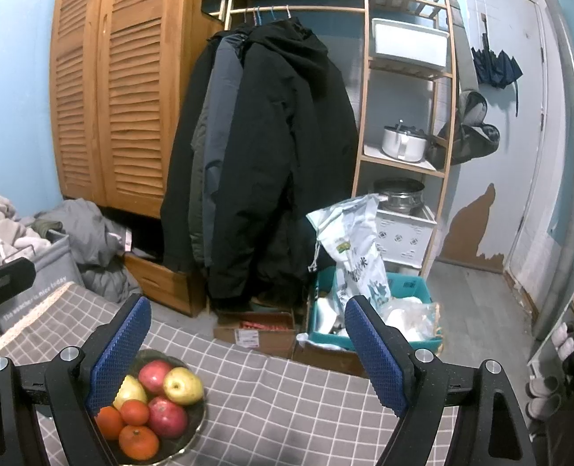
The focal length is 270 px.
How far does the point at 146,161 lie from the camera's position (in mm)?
771

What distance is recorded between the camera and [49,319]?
0.45m

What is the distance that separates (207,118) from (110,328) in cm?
64.1

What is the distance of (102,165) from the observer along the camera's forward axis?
82.4cm

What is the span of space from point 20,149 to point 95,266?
650 mm

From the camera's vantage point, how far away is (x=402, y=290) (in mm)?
801

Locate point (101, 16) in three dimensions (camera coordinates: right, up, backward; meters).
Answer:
(-0.612, 0.767, -0.557)

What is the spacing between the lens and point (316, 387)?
444 mm

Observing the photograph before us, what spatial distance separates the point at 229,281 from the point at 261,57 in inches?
22.85

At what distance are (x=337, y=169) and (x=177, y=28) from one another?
24.47 inches

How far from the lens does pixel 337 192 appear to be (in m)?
0.76

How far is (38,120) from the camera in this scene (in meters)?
0.75

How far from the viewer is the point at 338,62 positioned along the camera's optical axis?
0.92 meters

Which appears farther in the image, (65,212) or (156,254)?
(156,254)

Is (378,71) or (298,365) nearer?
(298,365)

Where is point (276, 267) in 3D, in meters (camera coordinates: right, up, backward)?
(-0.030, -0.099, -0.779)

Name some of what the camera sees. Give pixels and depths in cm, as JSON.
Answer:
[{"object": "bowl", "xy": [196, 424], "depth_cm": 32.5}]

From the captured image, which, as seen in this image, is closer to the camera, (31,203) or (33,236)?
(33,236)
